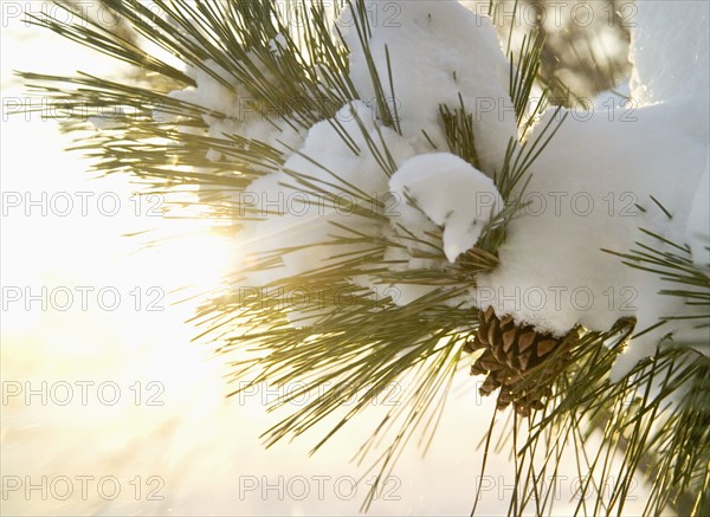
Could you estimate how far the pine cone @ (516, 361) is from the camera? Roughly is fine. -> 22 in.
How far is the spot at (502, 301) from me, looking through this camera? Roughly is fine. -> It's roughly 21 in from the lens.
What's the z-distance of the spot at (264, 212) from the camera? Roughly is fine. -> Roughly 20 in.
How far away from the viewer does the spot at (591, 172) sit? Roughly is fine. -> Its depth is about 20 in.
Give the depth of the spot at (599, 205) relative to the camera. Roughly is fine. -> About 20 in from the camera.
